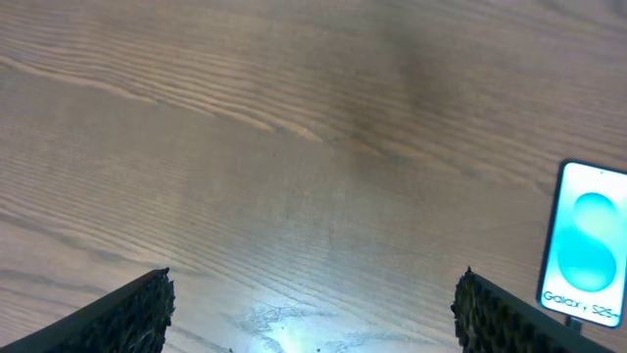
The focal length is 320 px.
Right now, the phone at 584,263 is 0.360 m from the gripper tips.
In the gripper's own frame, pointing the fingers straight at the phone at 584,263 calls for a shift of 0.274 m right and 0.148 m down.
